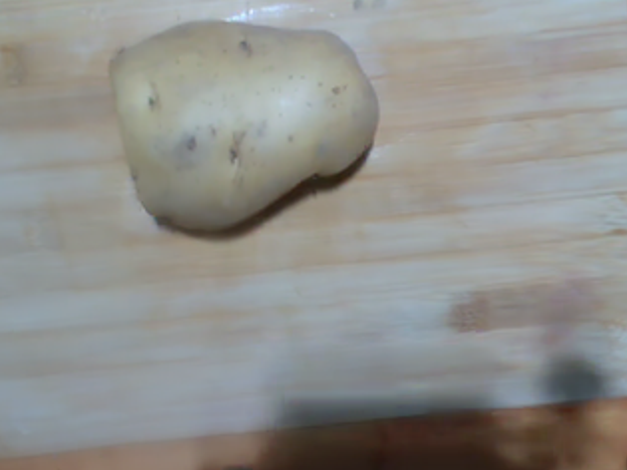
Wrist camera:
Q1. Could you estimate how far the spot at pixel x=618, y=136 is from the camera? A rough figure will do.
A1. The spot at pixel x=618, y=136 sits about 42 centimeters away.

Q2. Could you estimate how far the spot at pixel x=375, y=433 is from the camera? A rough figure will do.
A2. The spot at pixel x=375, y=433 sits about 42 centimeters away.

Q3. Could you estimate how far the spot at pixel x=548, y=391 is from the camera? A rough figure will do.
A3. The spot at pixel x=548, y=391 sits about 42 centimeters away.

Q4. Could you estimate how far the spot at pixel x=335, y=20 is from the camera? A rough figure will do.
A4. The spot at pixel x=335, y=20 sits about 41 centimeters away.

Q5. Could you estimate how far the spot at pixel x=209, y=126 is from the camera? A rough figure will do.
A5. The spot at pixel x=209, y=126 sits about 35 centimeters away.

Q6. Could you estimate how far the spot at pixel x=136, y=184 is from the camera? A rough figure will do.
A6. The spot at pixel x=136, y=184 sits about 36 centimeters away.

